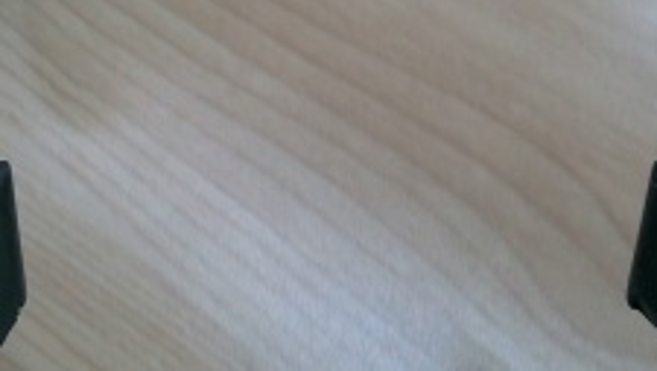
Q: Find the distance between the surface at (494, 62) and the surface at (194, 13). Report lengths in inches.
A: 3.4 in.
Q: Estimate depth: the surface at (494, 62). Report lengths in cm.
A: 17.8 cm.
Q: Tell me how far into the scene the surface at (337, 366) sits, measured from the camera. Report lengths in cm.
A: 13.8 cm.
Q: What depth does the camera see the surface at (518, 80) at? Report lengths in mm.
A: 175 mm.
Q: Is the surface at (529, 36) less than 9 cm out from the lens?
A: No.
